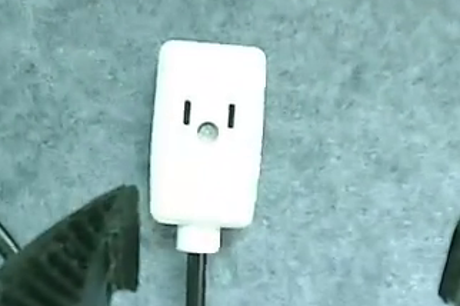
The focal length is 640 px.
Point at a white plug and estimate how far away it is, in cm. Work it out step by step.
Position in the image: (210, 87)
Edge pixels: (197, 251), (215, 43)
Size in the image = √((215 − 197)² + (251 − 43)²) = 209 px
Physical size ≈ 5.7 cm
Depth = focal length × physical size ÷ size in the image = 640 × 5.7 ÷ 209 = 17.5 cm
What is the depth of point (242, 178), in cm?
17.6
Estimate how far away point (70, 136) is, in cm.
19.2
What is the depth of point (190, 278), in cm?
18.2
